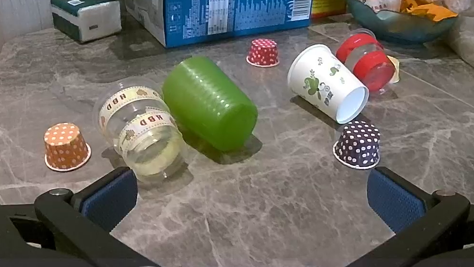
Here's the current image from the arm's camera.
(1) If the ribbed green plastic cup at (202, 97) and the orange dotted cup at (66, 147) swapped places, which way would the orange dotted cup at (66, 147) have to move across the image, left or right?
Solution: Right.
(2) Would a block dropped immediately to the image-left of the ribbed green plastic cup at (202, 97) crowd the space between the ribbed green plastic cup at (202, 97) and the orange dotted cup at (66, 147)?
Solution: Yes.
